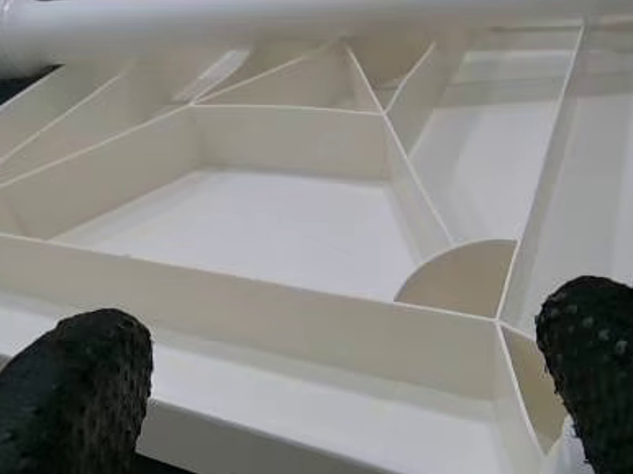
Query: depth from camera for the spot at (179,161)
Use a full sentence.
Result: The spot at (179,161) appears at a camera distance of 29.7 centimeters.
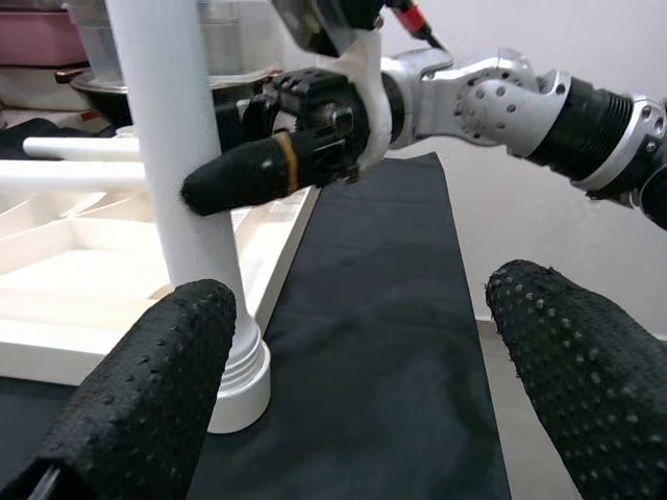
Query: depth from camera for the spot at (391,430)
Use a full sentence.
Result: The spot at (391,430) appears at a camera distance of 25.4 centimeters.
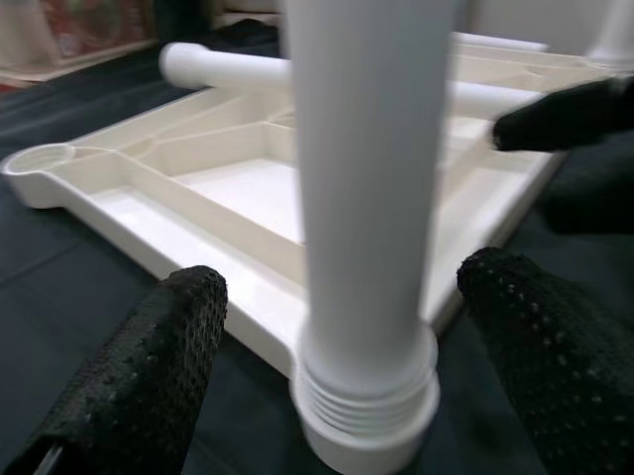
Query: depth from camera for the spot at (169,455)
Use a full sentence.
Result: The spot at (169,455) appears at a camera distance of 6.5 centimeters.
